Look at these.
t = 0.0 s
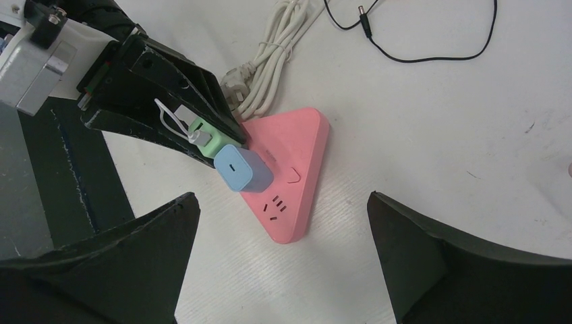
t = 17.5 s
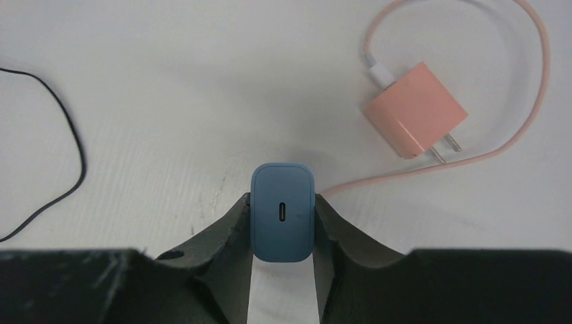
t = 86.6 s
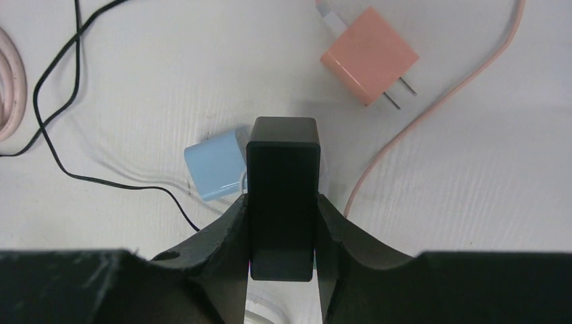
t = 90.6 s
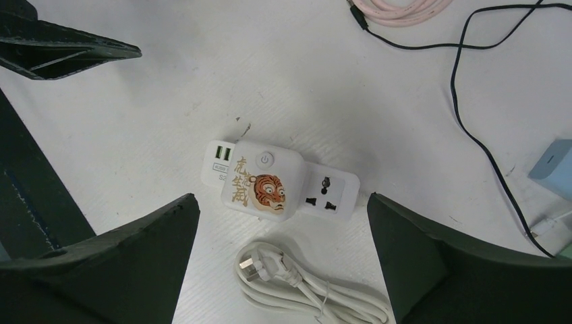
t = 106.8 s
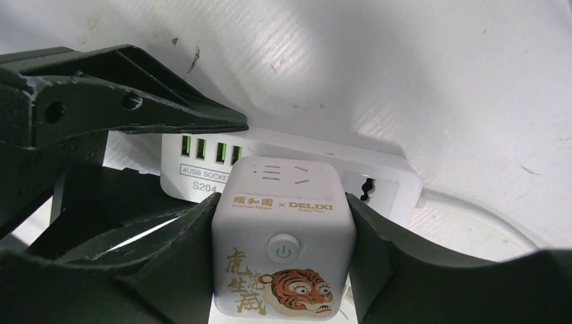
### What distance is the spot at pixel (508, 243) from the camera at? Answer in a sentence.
The distance between the lens and the spot at pixel (508, 243) is 0.215 m.

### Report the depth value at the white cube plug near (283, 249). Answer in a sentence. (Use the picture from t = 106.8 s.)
Along the camera's viewing axis, the white cube plug near (283, 249) is 0.112 m out.

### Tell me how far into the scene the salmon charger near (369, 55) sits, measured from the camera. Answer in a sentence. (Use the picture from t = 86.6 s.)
The salmon charger near (369, 55) sits 0.168 m from the camera.

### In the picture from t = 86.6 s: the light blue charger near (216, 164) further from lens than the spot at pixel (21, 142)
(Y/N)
N.

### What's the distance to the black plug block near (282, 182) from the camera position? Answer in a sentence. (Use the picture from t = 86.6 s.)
The black plug block near (282, 182) lies at roughly 0.116 m from the camera.

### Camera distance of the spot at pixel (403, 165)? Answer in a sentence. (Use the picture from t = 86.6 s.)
The estimated depth of the spot at pixel (403, 165) from the camera is 0.200 m.

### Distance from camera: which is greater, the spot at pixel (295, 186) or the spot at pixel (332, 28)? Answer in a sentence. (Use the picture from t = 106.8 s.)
Given the spot at pixel (295, 186) and the spot at pixel (332, 28), the farther one from the lens is the spot at pixel (332, 28).

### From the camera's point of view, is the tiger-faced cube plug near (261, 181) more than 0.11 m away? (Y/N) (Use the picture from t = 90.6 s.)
Y.

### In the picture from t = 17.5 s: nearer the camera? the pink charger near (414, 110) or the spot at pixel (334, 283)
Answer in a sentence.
Looking at the pink charger near (414, 110) and the spot at pixel (334, 283), what sits nearer the lens is the spot at pixel (334, 283).

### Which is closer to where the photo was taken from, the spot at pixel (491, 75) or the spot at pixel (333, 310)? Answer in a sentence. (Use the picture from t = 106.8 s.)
Comparing the spot at pixel (491, 75) with the spot at pixel (333, 310), the nearer to the camera is the spot at pixel (333, 310).

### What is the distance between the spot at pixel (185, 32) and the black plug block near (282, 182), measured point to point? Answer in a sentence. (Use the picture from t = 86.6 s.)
The spot at pixel (185, 32) and the black plug block near (282, 182) are 0.153 m apart.

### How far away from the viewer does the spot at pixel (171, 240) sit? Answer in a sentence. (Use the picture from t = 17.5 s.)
Measured from the camera, the spot at pixel (171, 240) is 0.200 m away.

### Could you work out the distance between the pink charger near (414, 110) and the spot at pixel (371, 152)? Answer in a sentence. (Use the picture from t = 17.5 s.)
The real-world distance between the pink charger near (414, 110) and the spot at pixel (371, 152) is approximately 0.039 m.

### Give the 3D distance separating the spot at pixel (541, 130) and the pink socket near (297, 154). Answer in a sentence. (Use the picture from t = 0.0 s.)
Measured point to point, the spot at pixel (541, 130) and the pink socket near (297, 154) are 0.228 m apart.

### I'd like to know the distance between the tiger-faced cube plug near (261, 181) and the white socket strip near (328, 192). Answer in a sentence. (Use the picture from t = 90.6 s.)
The distance of the tiger-faced cube plug near (261, 181) from the white socket strip near (328, 192) is about 0.076 m.

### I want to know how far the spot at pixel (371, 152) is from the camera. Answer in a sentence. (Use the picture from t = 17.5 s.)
The spot at pixel (371, 152) has a depth from the camera of 0.195 m.

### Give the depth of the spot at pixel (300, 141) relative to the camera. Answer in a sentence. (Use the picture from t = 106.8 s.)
The range from the camera to the spot at pixel (300, 141) is 0.193 m.

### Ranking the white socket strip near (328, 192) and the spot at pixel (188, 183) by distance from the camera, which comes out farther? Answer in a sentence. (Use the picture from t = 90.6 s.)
Between the white socket strip near (328, 192) and the spot at pixel (188, 183), the object deeper in the scene is the spot at pixel (188, 183).

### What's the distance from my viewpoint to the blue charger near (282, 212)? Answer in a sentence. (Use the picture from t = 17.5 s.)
The blue charger near (282, 212) appears at a camera distance of 0.127 m.

